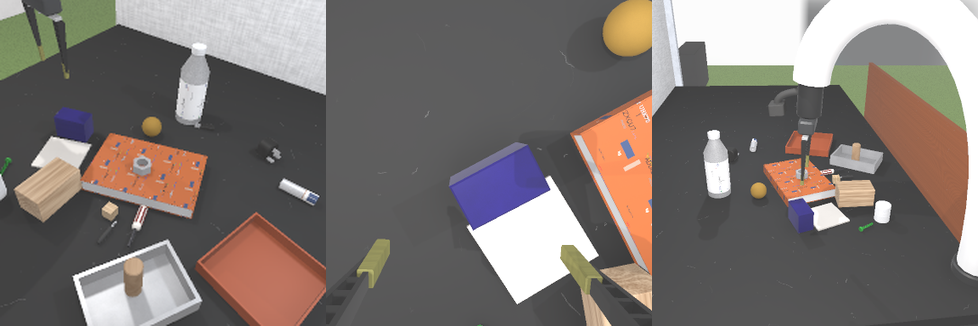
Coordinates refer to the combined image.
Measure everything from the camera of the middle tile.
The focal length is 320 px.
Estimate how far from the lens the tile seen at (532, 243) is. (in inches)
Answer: 11.8 inches
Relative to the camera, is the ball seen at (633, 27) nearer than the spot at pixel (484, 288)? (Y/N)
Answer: Y
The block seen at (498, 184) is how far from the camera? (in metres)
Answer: 0.241 metres
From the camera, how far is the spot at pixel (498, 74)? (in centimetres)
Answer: 28.4 centimetres
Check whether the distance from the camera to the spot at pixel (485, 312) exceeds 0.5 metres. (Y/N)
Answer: N
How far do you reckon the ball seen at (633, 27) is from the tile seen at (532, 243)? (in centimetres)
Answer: 19.5 centimetres
